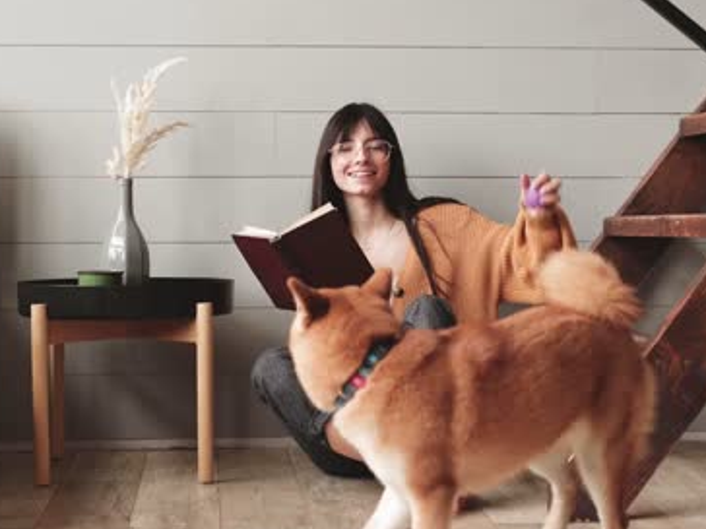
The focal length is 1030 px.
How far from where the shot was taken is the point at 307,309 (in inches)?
54.4

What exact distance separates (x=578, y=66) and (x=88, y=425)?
5.30ft

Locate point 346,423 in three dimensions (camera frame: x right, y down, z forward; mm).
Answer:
(-10, 218, 1410)

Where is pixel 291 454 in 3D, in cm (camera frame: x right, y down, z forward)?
(-16, 49, 265)

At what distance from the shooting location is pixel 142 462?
253cm

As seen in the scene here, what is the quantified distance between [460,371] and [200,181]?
1417 mm

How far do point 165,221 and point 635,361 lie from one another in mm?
1447

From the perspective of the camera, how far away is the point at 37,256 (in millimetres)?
2673

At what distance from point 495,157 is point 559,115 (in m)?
0.21

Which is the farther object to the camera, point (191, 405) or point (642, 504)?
point (191, 405)

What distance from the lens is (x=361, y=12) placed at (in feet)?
8.89

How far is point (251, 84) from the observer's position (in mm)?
2690

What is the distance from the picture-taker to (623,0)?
2.77m

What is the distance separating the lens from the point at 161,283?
228 centimetres

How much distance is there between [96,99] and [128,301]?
688 millimetres

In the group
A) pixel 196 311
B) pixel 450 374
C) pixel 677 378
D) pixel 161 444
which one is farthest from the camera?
pixel 161 444

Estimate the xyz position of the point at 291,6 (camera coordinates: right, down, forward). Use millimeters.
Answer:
(-160, -674, 2698)

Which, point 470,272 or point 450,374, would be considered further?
point 470,272

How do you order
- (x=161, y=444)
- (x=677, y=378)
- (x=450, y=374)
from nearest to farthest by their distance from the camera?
(x=450, y=374)
(x=677, y=378)
(x=161, y=444)

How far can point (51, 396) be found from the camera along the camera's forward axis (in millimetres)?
2551

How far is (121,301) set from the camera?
2227 mm

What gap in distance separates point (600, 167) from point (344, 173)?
0.79 meters

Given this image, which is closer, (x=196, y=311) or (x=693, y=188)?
(x=196, y=311)
